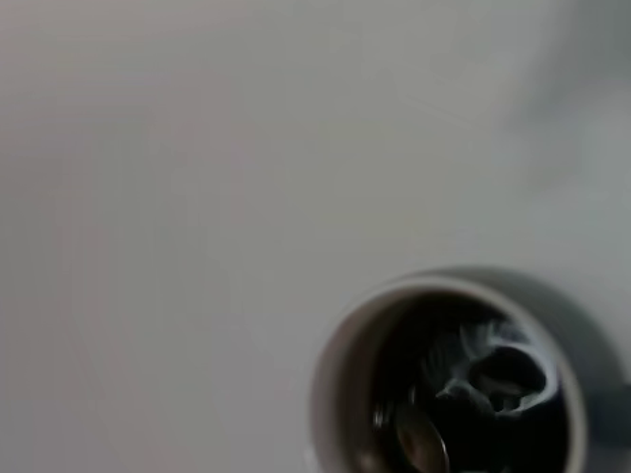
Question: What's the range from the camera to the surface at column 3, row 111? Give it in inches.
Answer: 17.1 in

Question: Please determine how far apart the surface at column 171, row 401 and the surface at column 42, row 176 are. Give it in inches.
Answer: 5.4 in

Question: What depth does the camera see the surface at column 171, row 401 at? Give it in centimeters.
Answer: 37.3 cm

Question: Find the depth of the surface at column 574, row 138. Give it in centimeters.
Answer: 30.8 cm

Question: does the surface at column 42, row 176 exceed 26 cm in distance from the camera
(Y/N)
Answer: Y

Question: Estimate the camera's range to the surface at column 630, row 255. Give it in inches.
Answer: 11.7 in

